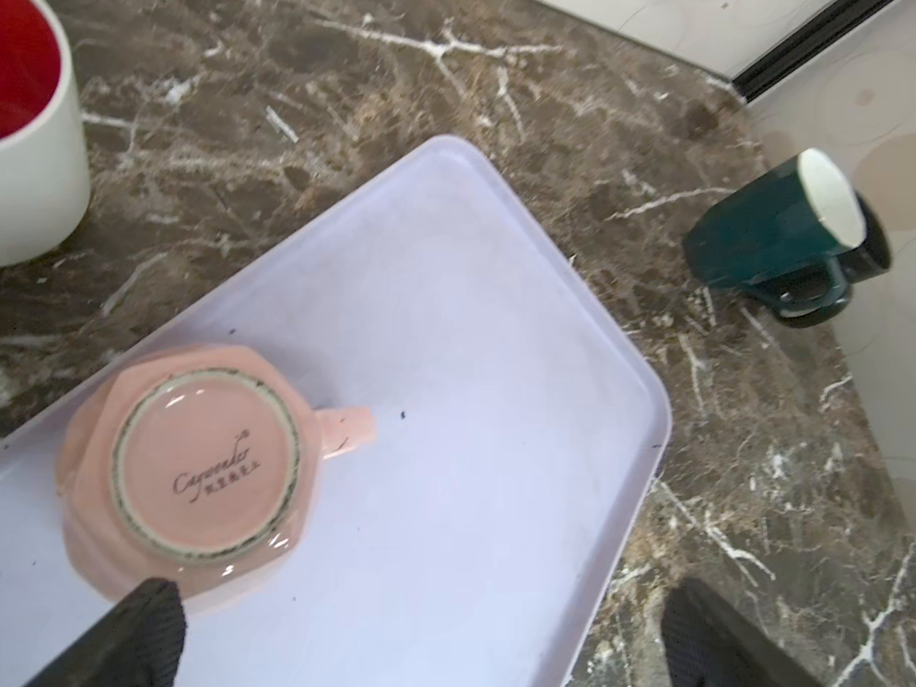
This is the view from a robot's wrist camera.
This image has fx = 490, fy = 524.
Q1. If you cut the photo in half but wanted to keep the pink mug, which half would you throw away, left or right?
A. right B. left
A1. A.

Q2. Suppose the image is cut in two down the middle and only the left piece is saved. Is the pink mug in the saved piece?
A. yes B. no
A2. A.

